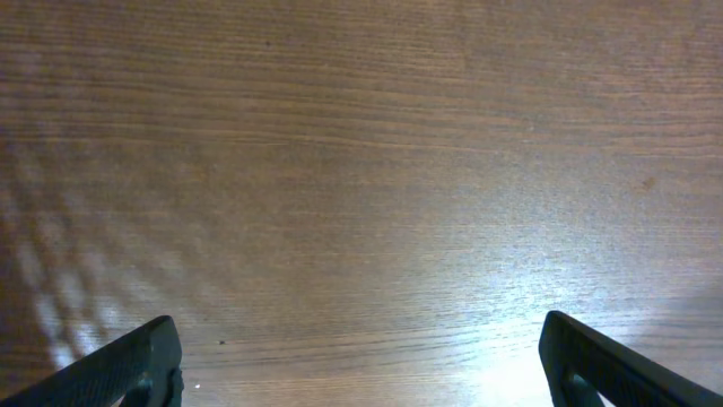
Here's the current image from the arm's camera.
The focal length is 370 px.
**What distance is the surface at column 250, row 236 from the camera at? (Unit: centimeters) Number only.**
24.4

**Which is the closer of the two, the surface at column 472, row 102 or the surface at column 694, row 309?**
surface at column 472, row 102

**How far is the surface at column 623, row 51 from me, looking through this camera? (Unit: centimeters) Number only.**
23.9

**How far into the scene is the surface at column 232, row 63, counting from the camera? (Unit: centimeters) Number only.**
21.4

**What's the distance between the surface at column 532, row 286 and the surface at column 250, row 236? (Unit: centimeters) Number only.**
21.2

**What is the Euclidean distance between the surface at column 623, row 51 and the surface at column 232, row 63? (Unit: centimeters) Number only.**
25.0

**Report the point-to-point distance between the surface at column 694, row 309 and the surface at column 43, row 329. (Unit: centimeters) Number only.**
49.7

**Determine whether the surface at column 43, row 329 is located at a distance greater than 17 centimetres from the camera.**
Yes.

